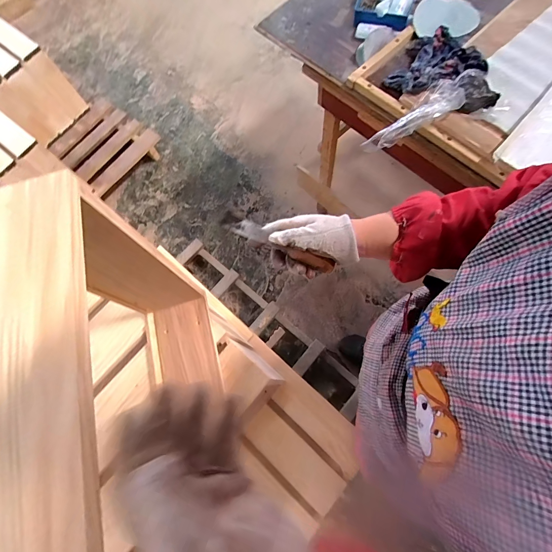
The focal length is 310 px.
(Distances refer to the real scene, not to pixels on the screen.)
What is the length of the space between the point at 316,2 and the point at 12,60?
4.503 ft

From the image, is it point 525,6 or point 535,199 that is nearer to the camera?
point 535,199

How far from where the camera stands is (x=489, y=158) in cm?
65.8

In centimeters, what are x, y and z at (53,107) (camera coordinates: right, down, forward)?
(-111.2, -84.4, 155.2)

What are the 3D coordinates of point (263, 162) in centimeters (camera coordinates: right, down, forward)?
(-6.6, -60.7, 165.8)

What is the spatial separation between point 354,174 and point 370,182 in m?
0.10

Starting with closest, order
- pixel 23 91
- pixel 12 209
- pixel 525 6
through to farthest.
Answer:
pixel 12 209
pixel 525 6
pixel 23 91

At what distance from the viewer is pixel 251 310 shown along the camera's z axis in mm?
1440

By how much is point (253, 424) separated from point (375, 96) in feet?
2.92

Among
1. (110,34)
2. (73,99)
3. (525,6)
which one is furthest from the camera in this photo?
(110,34)

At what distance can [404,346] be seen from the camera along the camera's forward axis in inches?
16.51

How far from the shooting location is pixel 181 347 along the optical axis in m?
0.54

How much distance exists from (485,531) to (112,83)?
2.41m

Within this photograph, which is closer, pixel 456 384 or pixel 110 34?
pixel 456 384

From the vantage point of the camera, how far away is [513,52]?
70.1 cm

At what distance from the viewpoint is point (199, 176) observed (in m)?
1.61

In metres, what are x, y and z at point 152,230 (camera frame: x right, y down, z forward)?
(-0.628, -0.231, 1.581)

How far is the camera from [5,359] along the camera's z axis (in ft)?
0.66

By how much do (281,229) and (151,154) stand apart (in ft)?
5.08

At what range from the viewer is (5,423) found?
7.38 inches

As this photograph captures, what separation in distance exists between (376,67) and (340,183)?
86.1cm

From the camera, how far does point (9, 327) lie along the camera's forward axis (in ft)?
0.67

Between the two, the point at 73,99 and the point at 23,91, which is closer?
the point at 23,91
